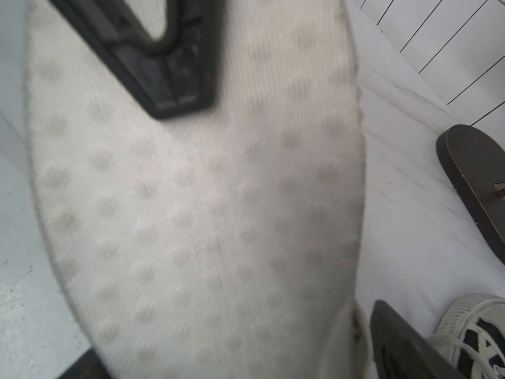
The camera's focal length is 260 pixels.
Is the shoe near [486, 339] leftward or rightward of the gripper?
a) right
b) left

a

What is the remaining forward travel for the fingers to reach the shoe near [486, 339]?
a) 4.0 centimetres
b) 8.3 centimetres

b

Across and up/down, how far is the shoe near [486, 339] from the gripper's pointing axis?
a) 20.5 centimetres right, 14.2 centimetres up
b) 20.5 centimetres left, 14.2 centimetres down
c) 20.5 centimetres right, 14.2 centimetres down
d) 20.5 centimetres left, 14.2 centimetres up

c

